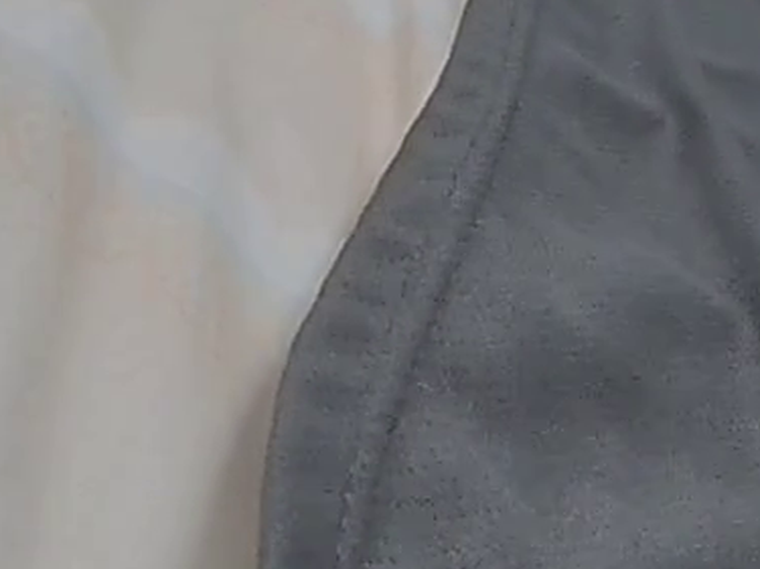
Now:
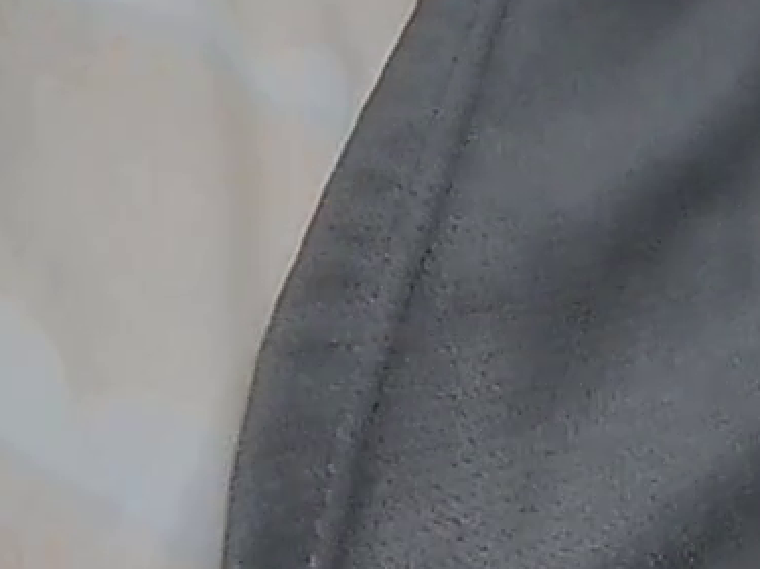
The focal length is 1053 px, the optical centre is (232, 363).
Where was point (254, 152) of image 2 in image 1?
[93, 223]
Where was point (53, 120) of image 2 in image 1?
out of view
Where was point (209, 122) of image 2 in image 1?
[52, 180]
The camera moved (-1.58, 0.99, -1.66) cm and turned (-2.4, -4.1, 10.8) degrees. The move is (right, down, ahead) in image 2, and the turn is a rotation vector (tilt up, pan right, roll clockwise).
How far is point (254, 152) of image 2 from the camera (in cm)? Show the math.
Match in image 1: (93, 223)
Lens distortion: small
With the camera's turn undone = (93, 223) rotated by (2.4, 4.1, -10.8) degrees = (140, 201)
Shift in x = 140 − 254 = -114 px
Pixels from centre = 140 − 232 = -92 px
Depth = (focal length × move right − pixels from centre × move ahead) / shift = (1053 × (-1.58) − (-92) × (-1.66)) / (-114) = (-1663.74 − 152.72) / (-114) = -1816.46 / (-114) = 15.9 cm
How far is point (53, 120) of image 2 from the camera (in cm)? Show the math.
Match in image 1: out of view, so can't triangulate
Depth ≈ 14.9 cm
